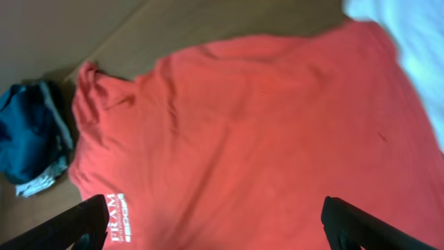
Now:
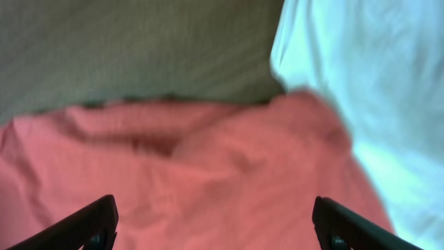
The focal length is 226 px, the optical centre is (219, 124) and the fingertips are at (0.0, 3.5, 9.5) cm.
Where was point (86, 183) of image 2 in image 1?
[205, 93]
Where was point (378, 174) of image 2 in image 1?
[421, 78]
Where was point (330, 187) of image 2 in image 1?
[380, 89]
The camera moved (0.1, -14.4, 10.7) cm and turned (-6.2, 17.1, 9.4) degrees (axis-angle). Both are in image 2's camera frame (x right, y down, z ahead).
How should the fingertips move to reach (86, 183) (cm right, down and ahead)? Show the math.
In image 1: (205, 93)
Lens distortion: small
With the camera's turn undone = (205, 93) rotated by (6.2, -17.1, -9.4) degrees = (125, 73)
Disparity in y = 73 - 183 = -110 px
Pixels from centre = 73 - 124 = -51 px
Depth = (focal length × move down - pixels from centre × move ahead) / disparity = (226 × (-14.4) - (-51) × 10.7) / (-110) = (-3254.4 - (-545.7)) / (-110) = -2708.7 / (-110) = 24.6 cm
Right of the camera ≈ -14.7 cm
Down from the camera ≈ 6.5 cm
Offset = (right, down, depth) - fingertips = (-14.7, 6.5, 24.6) - (0.0, 3.5, 9.5) = (-14.7, 3.0, 15.1) cm
Between the fingers? no
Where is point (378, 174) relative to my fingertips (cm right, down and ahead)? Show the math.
In image 1: (421, 78)
Lens distortion: small
With the camera's turn undone = (421, 78) rotated by (6.2, -17.1, -9.4) degrees = (317, 40)
Disparity in y = 40 - 174 = -134 px
Pixels from centre = 40 - 124 = -84 px
Depth = (focal length × move down - pixels from centre × move ahead) / disparity = (226 × (-14.4) - (-84) × 10.7) / (-134) = (-3254.4 - (-898.8)) / (-134) = -2355.6 / (-134) = 17.6 cm
Right of the camera ≈ 12.6 cm
Down from the camera ≈ 3.9 cm
Offset = (right, down, depth) - fingertips = (12.6, 3.9, 17.6) - (0.0, 3.5, 9.5) = (12.6, 0.4, 8.1) cm
Between the fingers? no
